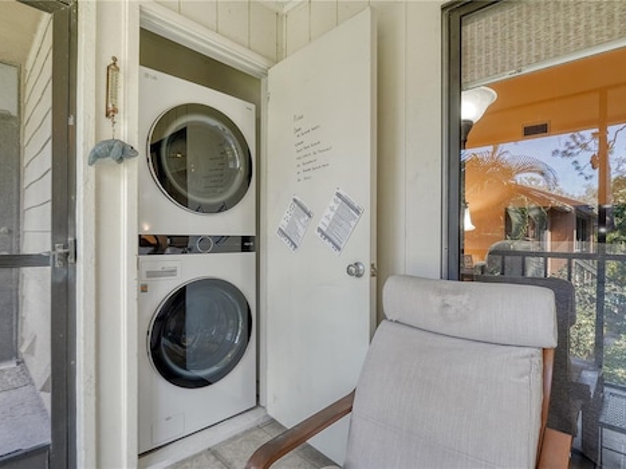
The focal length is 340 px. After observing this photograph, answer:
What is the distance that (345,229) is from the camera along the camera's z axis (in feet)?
4.89

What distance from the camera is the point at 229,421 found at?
194 cm

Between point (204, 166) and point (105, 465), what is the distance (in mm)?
1445

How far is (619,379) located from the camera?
3.52 ft

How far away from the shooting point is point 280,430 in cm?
187

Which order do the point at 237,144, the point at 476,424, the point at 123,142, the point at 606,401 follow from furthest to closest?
the point at 237,144 > the point at 123,142 > the point at 606,401 > the point at 476,424

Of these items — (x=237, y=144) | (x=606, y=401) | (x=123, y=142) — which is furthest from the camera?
(x=237, y=144)

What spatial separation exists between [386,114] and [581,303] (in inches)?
41.8

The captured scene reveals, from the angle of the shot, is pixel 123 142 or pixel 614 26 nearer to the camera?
pixel 614 26

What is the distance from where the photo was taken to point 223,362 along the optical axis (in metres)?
1.91

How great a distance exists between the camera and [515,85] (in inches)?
49.6

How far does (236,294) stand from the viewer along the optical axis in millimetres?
1944

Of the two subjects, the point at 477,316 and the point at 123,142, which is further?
the point at 123,142

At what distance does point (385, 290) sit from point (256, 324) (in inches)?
43.6

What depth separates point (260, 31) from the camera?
1.95 metres

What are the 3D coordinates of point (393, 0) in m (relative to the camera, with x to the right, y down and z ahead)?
(0.36, -1.06, 1.51)

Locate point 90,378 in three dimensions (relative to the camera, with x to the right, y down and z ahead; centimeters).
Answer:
(-92, 59, 139)

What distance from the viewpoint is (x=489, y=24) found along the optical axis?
1.30 metres

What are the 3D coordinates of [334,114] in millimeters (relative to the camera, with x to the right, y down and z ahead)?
(100, -553, 1543)

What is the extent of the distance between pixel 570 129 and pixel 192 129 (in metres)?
1.66

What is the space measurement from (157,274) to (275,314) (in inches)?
25.8

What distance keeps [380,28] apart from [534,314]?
1.38 metres

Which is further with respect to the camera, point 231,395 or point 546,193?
point 231,395
